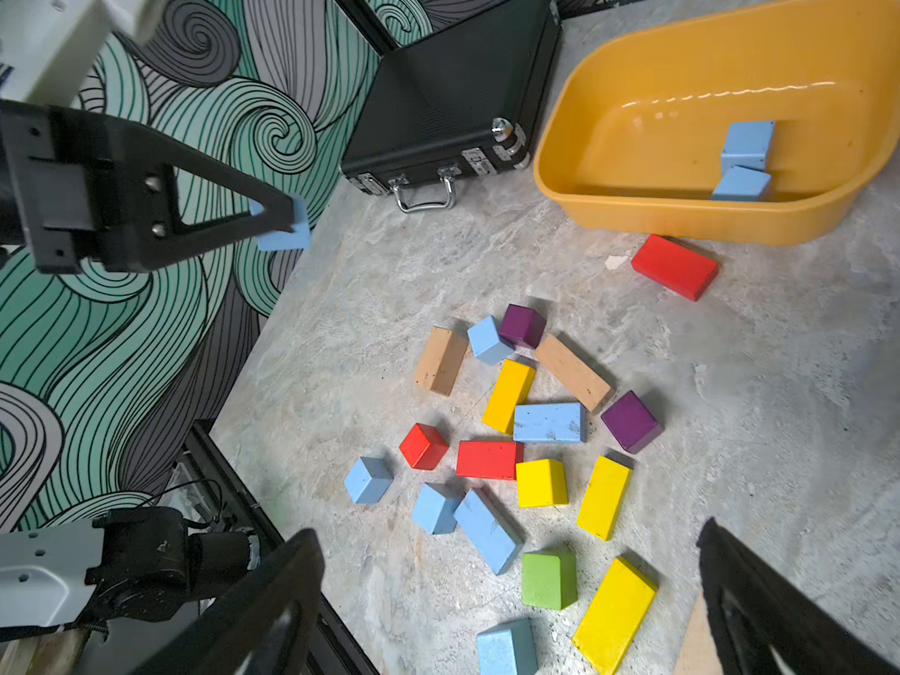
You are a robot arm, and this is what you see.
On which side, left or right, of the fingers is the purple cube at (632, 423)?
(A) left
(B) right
(B)
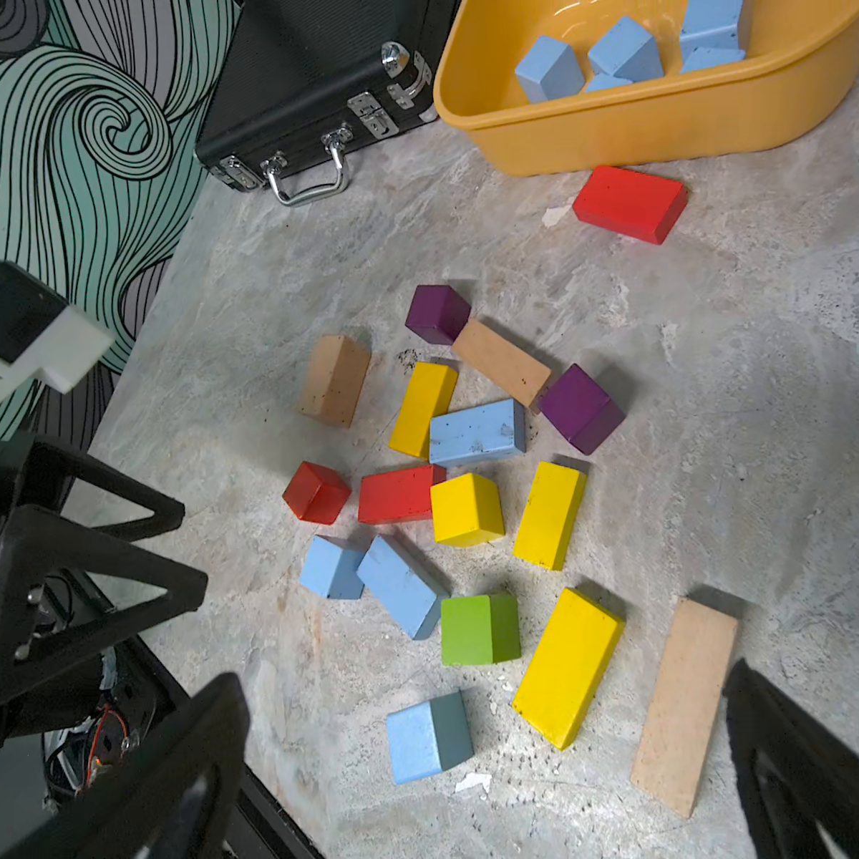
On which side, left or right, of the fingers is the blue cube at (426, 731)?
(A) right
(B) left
(B)
